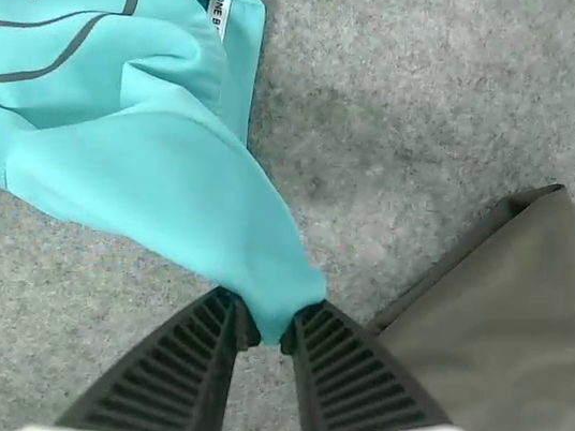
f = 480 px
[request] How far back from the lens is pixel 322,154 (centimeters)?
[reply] It's 26 centimeters away.
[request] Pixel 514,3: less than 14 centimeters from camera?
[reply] no
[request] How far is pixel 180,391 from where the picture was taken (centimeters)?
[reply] Depth: 9 centimeters.
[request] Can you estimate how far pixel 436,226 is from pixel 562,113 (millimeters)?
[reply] 94 millimeters or so.
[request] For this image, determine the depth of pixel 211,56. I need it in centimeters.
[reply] It's 21 centimeters away.
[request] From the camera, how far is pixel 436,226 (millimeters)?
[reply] About 272 millimeters.
